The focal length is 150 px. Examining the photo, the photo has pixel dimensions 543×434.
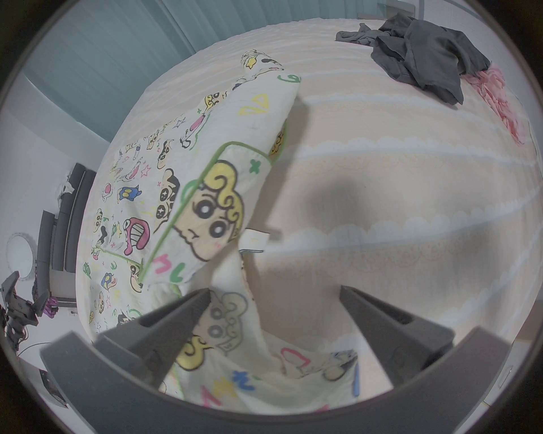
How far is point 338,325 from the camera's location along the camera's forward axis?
0.08 metres

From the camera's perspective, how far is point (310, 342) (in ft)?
0.26

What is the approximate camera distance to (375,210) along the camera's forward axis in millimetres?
93

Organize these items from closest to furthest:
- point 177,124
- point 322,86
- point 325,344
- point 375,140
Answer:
point 325,344 < point 375,140 < point 322,86 < point 177,124

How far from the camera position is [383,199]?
3.67 inches

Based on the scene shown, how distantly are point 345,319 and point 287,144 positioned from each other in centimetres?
14.9

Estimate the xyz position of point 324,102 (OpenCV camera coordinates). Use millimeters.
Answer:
(60, -129, 132)

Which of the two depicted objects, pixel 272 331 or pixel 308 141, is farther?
pixel 308 141

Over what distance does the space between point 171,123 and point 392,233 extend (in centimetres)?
33.2

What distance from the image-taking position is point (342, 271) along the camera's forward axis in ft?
0.29

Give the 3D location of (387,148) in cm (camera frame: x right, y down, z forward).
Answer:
(10.3, -6.1, 10.1)

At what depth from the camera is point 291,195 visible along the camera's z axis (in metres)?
0.11

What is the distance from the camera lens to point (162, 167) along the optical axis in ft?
0.55

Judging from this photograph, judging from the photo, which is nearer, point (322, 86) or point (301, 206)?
point (301, 206)

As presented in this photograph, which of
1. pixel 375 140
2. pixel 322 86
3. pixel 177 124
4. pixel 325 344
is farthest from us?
pixel 177 124

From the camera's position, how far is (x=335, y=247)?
9.5cm

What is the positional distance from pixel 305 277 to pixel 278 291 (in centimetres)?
2.1

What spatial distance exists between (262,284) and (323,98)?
19.9 centimetres

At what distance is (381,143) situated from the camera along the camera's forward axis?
104 mm

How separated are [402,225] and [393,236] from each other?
1.2cm

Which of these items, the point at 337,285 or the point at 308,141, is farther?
the point at 308,141

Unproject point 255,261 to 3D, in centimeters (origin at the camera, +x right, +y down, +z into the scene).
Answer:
(-1.2, 3.3, 10.5)

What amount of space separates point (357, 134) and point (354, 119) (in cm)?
2.2
